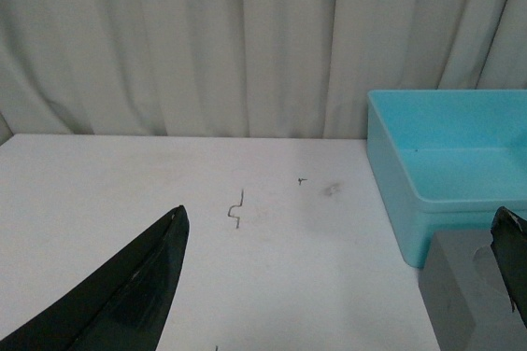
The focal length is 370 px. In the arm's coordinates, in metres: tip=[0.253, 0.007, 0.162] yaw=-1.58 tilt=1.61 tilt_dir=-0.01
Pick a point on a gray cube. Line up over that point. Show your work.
Gray cube: at (462, 296)
Spot straight below the gripper: below the image
Error right in the image ≈ 0.124 m
Error up in the image ≈ 0.114 m
Image right, in the arm's axes = (cos(yaw), sin(yaw)) = (cos(-1.58), sin(-1.58)) = (-0.009, -1.000)
Image up, in the arm's axes = (-sin(yaw), cos(yaw)) = (1.000, -0.009)
Move = error right × image right + error up × image up = 0.124 × (-0.009, -1.000) + 0.114 × (1.000, -0.009) = (0.113, -0.125) m
New position = tip + move = (0.253, 0.007) + (0.113, -0.125) = (0.366, -0.118) m
Length of the move = √(0.113² + (-0.125)²) = 0.169 m
Lined up to begin with (within 0.02 m)? 0.169 ≥ 0.02, so no
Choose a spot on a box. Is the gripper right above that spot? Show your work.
Box: at (397, 169)
Spot straight below the gripper: below the image
Error right in the image ≈ 0.106 m
Error up in the image ≈ 0.263 m
Image right, in the arm's axes = (cos(yaw), sin(yaw)) = (cos(-1.58), sin(-1.58)) = (-0.009, -1.000)
Image up, in the arm's axes = (-sin(yaw), cos(yaw)) = (1.000, -0.009)
Move = error right × image right + error up × image up = 0.106 × (-0.009, -1.000) + 0.263 × (1.000, -0.009) = (0.262, -0.108) m
New position = tip + move = (0.253, 0.007) + (0.262, -0.108) = (0.515, -0.101) m
Length of the move = √(0.262² + (-0.108)²) = 0.283 m
Lined up (within 0.02 m)? 0.283 ≥ 0.02, so no
